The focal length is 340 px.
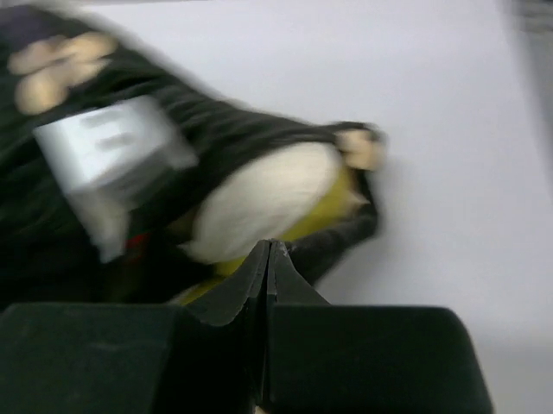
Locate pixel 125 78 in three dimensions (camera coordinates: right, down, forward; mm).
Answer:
(-156, -124, 331)

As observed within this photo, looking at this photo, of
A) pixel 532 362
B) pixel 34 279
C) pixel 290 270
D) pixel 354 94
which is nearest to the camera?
pixel 290 270

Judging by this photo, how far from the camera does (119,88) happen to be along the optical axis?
330 millimetres

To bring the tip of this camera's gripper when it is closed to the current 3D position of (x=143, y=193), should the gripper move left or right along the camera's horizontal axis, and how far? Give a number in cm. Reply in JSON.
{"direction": "left", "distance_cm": 6.4}

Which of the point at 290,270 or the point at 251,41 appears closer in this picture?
the point at 290,270

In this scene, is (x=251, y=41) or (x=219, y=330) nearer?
(x=219, y=330)

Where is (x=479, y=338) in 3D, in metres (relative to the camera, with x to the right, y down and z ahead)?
(0.194, 0.133, 0.333)

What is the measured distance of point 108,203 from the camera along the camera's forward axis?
0.160 meters

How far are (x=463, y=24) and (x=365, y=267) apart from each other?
387 millimetres

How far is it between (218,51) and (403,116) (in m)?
0.277

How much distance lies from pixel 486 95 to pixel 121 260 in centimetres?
46.5

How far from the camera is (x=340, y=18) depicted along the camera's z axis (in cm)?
50.0

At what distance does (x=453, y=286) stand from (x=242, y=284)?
32.8 cm

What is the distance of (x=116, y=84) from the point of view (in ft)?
1.075

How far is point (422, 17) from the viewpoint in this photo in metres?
0.491

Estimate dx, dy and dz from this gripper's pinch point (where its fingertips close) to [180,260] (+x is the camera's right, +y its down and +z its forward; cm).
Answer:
(-7.0, 2.2, 9.9)

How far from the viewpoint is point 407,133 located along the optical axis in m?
0.422

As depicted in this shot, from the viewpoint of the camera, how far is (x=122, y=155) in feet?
0.489

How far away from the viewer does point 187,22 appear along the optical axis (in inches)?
20.24

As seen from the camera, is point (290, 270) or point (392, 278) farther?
point (392, 278)

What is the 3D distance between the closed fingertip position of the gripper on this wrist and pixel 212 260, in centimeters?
13.3

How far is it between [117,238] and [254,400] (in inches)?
5.02

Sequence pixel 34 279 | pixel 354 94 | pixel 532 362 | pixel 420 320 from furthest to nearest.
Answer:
pixel 354 94 → pixel 532 362 → pixel 34 279 → pixel 420 320

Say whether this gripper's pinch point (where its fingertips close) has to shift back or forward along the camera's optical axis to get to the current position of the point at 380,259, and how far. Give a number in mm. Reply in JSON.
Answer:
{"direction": "forward", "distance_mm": 219}

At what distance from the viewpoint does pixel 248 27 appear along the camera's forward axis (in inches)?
19.81

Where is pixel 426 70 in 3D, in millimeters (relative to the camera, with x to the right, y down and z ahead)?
(193, -182, 456)

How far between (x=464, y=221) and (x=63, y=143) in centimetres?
37.9
